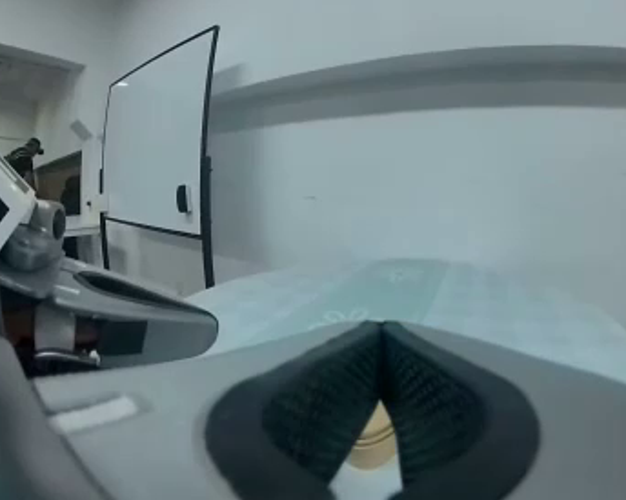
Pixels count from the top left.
the surface at (335, 24)-to-surface at (277, 20) depth gap:
5.3 inches
distance the surface at (277, 20) to the surface at (170, 250):
60.8 inches
larger camera distance the surface at (195, 335) or the surface at (455, 213):
the surface at (455, 213)
distance camera to the surface at (151, 164):
51.3 inches
the surface at (170, 250) distance from lens:
73.5 inches
the surface at (364, 237) depth:
44.0 inches
